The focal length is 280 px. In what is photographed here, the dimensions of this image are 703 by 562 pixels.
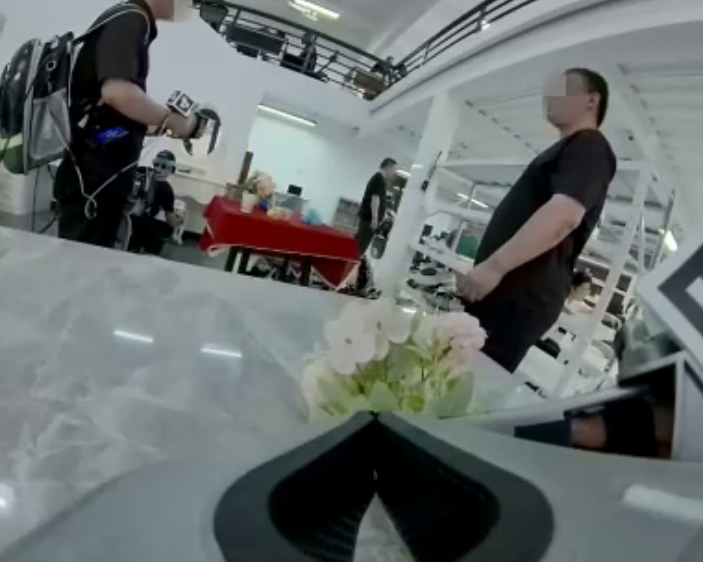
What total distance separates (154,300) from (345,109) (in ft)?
16.101

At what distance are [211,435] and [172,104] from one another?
1.012 meters

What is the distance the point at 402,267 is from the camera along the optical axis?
2.807 meters

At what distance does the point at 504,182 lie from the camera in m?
2.220

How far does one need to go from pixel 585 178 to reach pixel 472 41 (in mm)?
2331

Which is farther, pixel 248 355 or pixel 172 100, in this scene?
pixel 172 100

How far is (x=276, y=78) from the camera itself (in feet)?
12.402

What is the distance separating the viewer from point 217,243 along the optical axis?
3.757 ft

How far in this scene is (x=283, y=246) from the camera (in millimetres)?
1296

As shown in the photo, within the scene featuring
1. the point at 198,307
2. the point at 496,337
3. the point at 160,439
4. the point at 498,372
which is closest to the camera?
the point at 160,439

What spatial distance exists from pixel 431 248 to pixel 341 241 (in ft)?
4.142

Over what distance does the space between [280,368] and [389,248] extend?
8.676 feet

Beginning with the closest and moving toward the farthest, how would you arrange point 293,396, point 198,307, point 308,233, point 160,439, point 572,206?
point 160,439
point 293,396
point 198,307
point 572,206
point 308,233

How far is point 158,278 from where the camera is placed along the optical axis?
0.383 m

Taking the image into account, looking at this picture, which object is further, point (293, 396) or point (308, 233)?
point (308, 233)

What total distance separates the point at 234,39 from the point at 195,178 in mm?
3088

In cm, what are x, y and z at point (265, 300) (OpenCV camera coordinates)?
(-13.6, 3.1, 43.6)

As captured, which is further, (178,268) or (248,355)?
(178,268)

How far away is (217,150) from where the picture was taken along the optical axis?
109.90 inches

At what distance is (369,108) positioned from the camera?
4359 mm

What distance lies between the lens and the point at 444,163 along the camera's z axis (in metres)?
2.387

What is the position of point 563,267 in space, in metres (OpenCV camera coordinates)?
(0.573, -0.035, 0.638)

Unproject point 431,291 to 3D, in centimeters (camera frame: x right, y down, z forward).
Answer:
(65.9, 8.5, 222.7)
